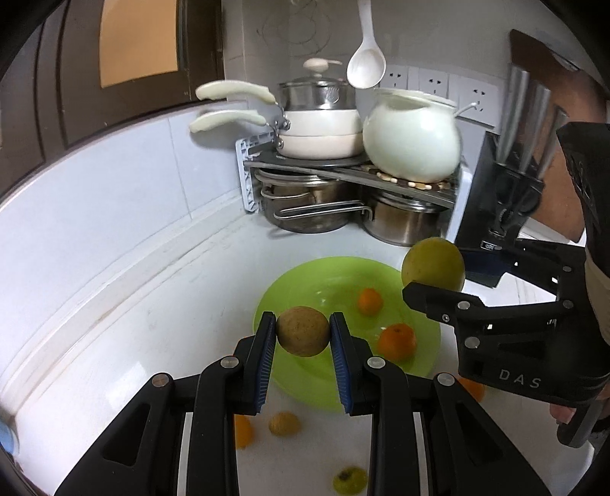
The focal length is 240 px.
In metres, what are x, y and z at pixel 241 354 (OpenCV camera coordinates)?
(-0.024, 0.037, 0.083)

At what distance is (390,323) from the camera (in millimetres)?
263

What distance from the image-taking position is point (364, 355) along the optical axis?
0.082 meters

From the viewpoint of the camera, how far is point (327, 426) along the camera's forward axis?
0.179 metres

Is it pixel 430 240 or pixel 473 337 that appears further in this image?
pixel 430 240

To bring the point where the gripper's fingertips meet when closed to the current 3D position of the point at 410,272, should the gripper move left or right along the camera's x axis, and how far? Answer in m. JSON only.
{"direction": "right", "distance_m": 0.072}

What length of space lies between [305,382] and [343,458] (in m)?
0.085

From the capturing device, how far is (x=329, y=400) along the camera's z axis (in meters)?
0.187

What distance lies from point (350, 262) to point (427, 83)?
15.48 inches

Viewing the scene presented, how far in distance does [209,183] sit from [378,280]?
0.347 metres

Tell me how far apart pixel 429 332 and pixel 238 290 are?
0.257 meters

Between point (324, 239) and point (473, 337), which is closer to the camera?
point (473, 337)

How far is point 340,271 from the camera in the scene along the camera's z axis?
1.079 feet

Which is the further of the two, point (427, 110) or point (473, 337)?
point (427, 110)

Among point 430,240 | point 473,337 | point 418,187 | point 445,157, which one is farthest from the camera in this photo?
point 418,187

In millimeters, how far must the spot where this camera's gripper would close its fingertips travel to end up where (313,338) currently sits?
25

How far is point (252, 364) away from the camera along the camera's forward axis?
0.249ft

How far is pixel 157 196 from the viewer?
0.324m

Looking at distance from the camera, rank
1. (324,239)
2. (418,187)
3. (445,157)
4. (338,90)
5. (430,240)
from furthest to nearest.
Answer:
(324,239) > (338,90) > (418,187) > (445,157) > (430,240)

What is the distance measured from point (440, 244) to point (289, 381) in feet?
0.578

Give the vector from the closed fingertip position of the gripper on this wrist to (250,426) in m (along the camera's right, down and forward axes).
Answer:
(-0.046, 0.113, 0.035)

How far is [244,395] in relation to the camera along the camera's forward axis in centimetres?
6.3

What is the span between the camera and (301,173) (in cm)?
36.3

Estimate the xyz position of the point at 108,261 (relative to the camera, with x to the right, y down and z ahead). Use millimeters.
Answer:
(-305, 3, 276)

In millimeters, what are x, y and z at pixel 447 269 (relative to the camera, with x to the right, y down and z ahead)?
(90, 6, 127)

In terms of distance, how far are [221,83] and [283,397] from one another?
419 millimetres

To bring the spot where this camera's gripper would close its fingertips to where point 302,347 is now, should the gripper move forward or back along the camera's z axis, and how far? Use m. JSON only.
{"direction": "back", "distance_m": 0.025}
